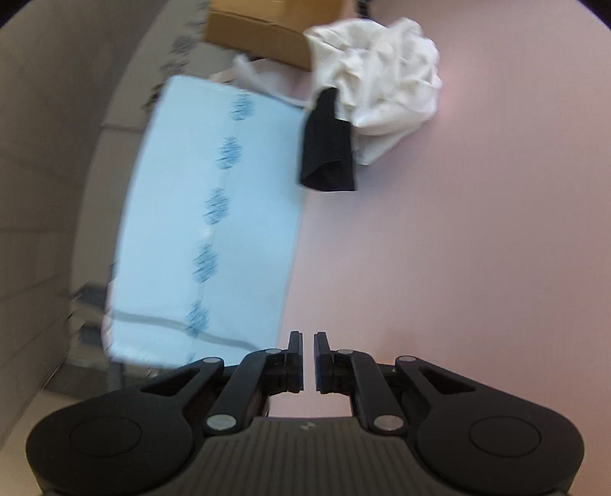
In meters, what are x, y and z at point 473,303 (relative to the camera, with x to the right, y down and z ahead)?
(0.111, 0.022, 0.168)

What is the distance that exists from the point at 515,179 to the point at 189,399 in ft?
0.69

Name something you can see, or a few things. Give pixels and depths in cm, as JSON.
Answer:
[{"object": "pale blue box", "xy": [214, 213], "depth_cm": 41.2}, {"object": "black cloth", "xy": [328, 153], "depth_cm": 24.2}, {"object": "cardboard box", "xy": [268, 27], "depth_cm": 42.8}, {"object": "crumpled white garment", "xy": [382, 77], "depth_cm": 20.2}]

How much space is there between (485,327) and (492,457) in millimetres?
140

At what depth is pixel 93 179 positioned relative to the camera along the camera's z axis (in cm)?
303.9

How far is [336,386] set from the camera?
98mm

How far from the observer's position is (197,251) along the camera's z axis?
407 millimetres

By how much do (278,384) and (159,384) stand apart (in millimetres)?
42

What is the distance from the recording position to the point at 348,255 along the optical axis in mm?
323

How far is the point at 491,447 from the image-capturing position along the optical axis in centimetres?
4.2

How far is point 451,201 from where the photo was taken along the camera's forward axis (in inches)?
7.81

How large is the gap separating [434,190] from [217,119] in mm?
356

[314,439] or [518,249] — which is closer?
[314,439]

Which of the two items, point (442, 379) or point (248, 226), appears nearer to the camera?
point (442, 379)

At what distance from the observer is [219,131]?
401 millimetres

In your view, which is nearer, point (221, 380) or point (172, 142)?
point (221, 380)

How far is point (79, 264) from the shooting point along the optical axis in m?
3.13

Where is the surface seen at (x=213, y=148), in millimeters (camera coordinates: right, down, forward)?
(-147, -191, 400)
